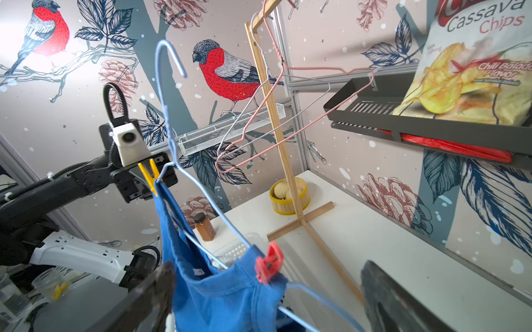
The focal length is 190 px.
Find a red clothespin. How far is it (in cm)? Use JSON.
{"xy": [268, 265], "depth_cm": 14.3}
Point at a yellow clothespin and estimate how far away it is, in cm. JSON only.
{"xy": [150, 180], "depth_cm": 32.7}
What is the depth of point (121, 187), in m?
0.35
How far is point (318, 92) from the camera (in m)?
0.76
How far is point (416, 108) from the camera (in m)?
0.31
